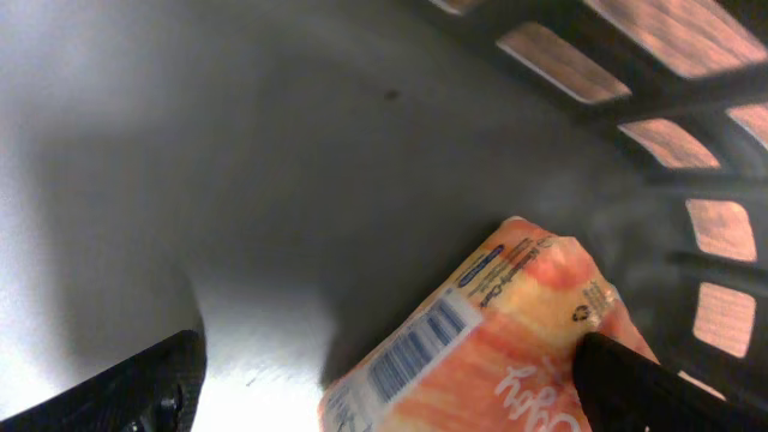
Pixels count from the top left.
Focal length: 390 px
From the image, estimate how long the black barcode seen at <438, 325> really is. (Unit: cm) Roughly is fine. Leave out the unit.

3

